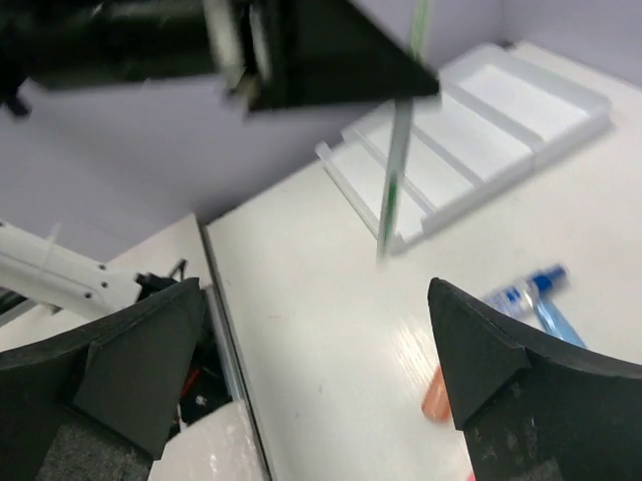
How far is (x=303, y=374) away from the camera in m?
0.49

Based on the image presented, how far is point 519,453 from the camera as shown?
77 mm

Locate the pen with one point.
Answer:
[399,170]

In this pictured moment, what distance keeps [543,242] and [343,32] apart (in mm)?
414

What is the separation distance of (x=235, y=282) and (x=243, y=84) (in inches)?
19.17

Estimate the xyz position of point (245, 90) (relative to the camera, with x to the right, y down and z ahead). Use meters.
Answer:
(-0.037, -0.064, 0.171)

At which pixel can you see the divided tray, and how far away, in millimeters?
(482,130), 628 millimeters

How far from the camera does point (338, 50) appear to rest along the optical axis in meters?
0.18

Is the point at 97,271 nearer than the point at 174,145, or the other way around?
the point at 97,271

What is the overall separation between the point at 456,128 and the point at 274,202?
337 millimetres

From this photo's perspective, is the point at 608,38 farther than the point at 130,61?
Yes

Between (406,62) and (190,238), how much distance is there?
2.005 feet

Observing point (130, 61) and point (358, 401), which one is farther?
point (358, 401)

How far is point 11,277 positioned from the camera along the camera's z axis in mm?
388

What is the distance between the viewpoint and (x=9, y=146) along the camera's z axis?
0.57 metres

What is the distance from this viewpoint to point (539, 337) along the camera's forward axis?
0.09 metres

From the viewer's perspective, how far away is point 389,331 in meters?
0.48

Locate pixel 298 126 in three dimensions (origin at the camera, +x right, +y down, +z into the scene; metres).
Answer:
(-0.058, -0.206, 0.729)

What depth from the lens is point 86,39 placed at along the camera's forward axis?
0.17m
